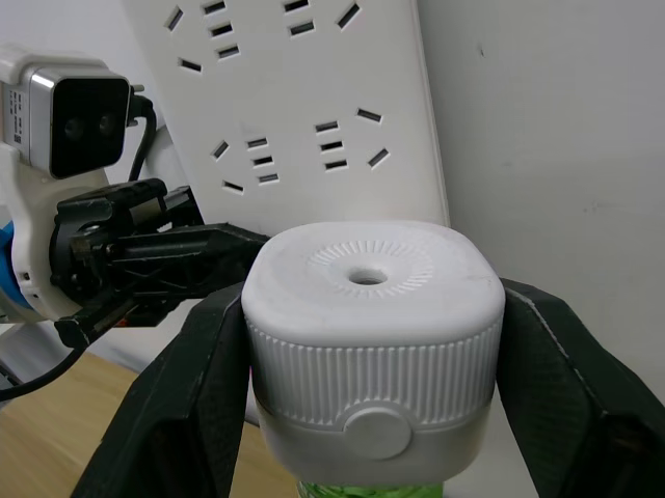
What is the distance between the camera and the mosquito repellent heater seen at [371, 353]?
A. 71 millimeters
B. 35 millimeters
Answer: A
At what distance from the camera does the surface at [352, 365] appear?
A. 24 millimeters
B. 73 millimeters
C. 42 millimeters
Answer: B
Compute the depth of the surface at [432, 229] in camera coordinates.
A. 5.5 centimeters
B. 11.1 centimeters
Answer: B
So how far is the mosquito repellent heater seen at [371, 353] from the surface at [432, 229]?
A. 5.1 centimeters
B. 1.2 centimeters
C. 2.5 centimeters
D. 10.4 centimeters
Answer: A
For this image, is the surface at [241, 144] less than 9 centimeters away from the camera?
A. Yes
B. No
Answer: B
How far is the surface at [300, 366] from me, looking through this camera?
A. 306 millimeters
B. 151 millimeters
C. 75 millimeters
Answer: C
